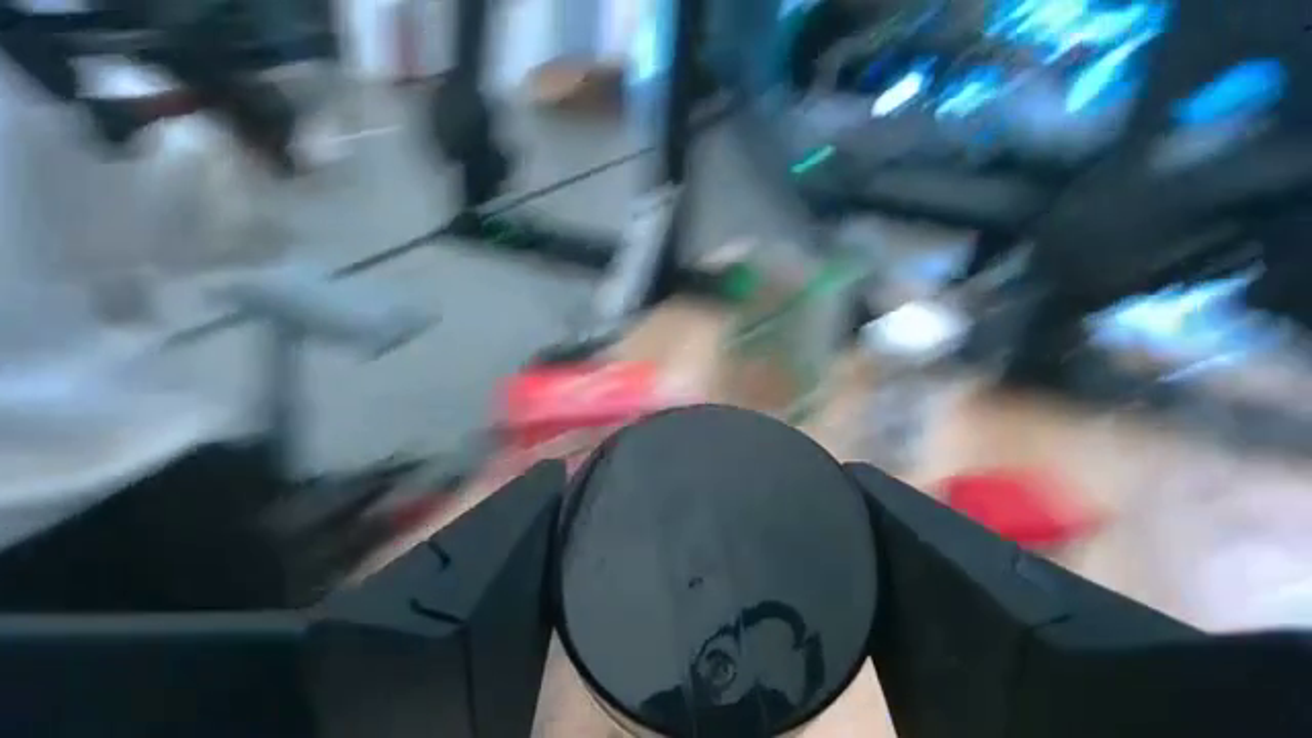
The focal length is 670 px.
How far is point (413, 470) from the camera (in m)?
0.407
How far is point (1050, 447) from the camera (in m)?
0.507
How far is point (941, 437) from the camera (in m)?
0.510
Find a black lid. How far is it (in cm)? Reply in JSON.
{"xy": [716, 564], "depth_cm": 8.1}
